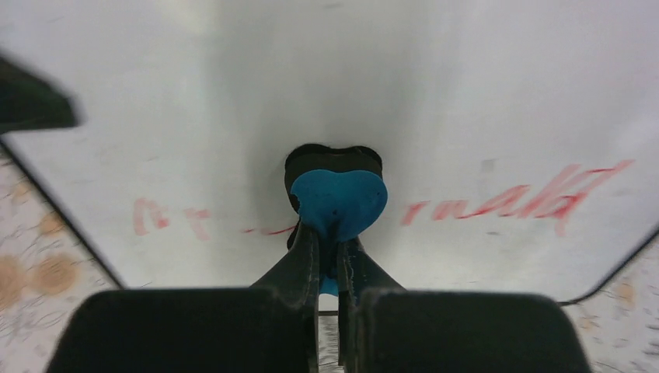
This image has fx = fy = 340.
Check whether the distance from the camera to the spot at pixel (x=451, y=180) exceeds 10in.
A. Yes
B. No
B. No
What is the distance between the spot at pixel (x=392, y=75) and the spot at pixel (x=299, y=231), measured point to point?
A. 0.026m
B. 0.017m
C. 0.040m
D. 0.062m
D. 0.062m
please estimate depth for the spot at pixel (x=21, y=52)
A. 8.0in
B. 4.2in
B. 4.2in
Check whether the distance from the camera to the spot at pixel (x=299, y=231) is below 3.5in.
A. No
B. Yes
A. No
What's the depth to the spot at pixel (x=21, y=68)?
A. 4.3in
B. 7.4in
A. 4.3in
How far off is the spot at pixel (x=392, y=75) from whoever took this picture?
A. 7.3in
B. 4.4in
B. 4.4in
